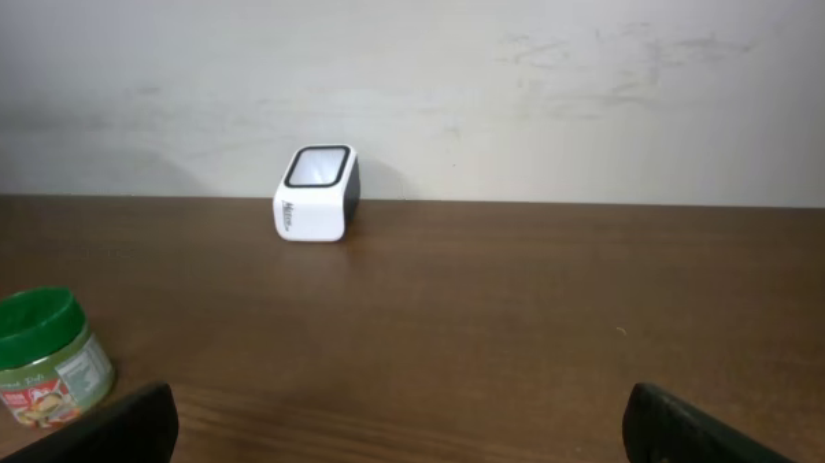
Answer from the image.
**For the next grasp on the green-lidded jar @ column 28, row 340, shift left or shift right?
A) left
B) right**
A

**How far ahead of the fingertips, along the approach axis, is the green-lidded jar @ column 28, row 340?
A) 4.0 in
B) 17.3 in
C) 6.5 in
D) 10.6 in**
C

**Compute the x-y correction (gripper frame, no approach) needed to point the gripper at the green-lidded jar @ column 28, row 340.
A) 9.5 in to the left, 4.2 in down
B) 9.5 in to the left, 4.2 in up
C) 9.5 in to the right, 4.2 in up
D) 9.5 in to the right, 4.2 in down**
A

